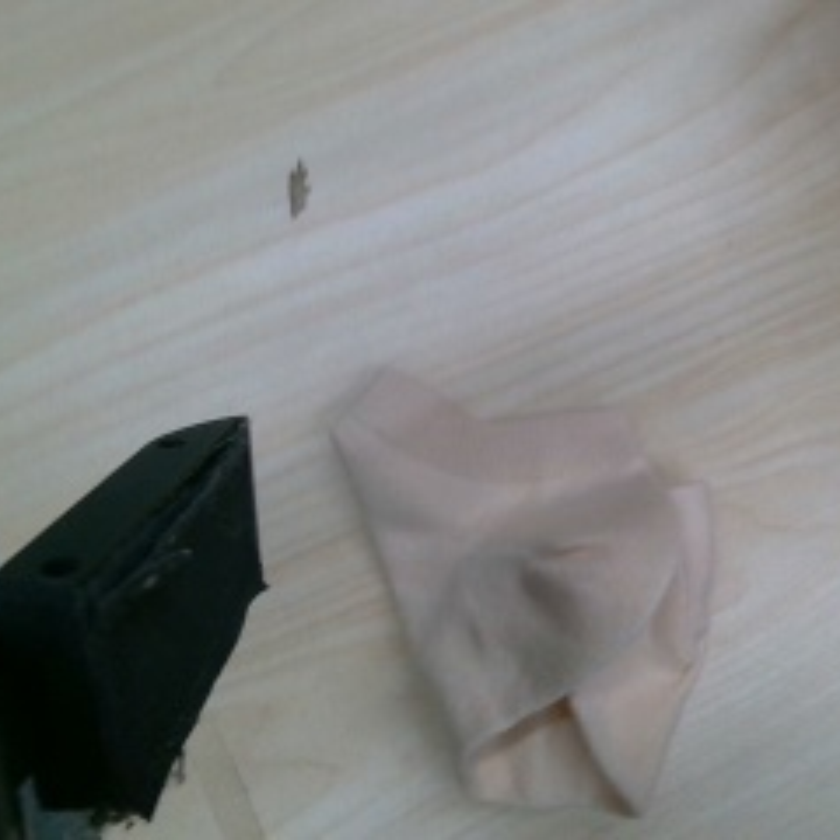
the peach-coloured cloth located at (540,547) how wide 0.085 metres.
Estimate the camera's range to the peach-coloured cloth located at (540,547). 0.200 metres.
